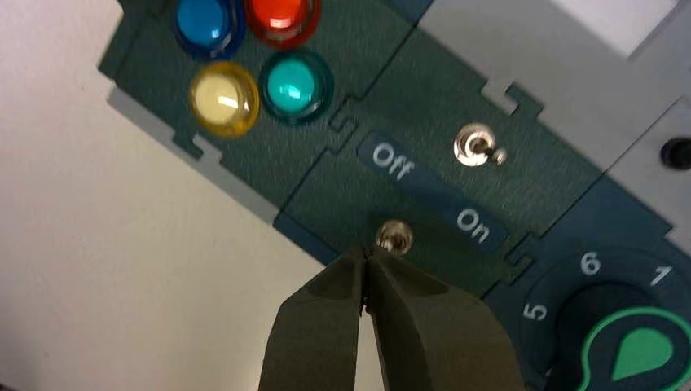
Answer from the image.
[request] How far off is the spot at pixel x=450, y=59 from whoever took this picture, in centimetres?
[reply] 14.4cm
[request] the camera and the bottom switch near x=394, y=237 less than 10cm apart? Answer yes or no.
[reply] No
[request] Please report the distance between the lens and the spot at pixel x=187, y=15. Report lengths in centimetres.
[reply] 14.5cm
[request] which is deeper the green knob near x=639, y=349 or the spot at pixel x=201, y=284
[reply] The spot at pixel x=201, y=284
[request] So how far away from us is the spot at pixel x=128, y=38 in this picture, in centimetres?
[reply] 16.0cm
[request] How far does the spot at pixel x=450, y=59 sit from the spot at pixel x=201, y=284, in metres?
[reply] 0.250m
